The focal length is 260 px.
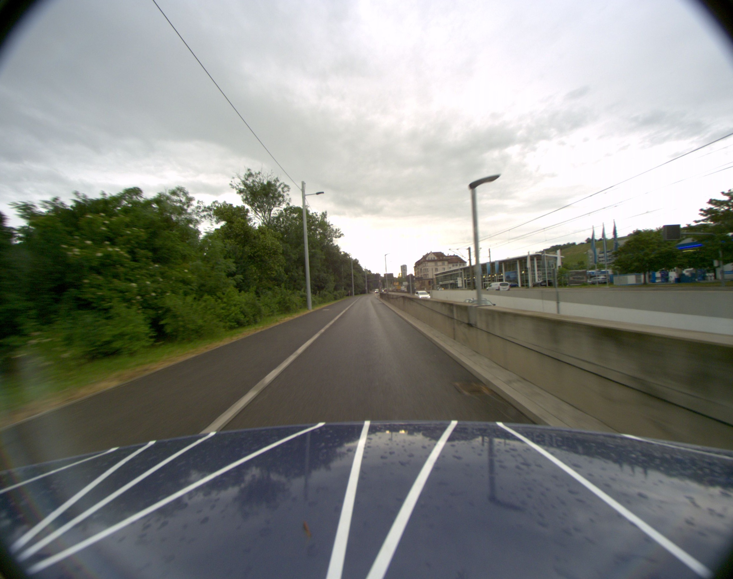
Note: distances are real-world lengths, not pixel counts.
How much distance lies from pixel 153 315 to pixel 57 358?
500cm

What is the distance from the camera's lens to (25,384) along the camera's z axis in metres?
5.90

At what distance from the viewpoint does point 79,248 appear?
849 centimetres

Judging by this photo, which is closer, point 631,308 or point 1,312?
point 1,312

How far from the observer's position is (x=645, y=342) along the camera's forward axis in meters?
10.9

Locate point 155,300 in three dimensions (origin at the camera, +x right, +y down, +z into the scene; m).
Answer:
(-8.10, 0.30, 9.84)

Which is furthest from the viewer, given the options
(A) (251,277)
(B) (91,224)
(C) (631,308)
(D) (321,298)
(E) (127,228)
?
(D) (321,298)

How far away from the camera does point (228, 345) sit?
27.2 ft

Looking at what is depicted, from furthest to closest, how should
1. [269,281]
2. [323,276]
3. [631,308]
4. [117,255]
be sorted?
[323,276] → [269,281] → [631,308] → [117,255]

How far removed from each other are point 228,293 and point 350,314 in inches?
302

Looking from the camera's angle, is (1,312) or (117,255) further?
(117,255)

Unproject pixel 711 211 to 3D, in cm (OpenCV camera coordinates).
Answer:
(3583, -838, 2686)

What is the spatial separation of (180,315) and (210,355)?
292cm

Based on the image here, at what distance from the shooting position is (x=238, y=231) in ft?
69.9

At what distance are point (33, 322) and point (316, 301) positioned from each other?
911 inches

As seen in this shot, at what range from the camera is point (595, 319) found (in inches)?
519

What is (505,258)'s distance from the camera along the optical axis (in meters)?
79.6

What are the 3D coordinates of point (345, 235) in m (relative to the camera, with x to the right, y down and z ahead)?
(-4.84, -11.90, 54.39)

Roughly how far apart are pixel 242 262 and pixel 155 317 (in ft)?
33.3

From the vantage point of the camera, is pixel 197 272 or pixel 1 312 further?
pixel 197 272

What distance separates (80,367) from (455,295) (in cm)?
3404

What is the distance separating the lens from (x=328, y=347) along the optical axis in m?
7.75

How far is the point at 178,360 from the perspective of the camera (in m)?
6.62
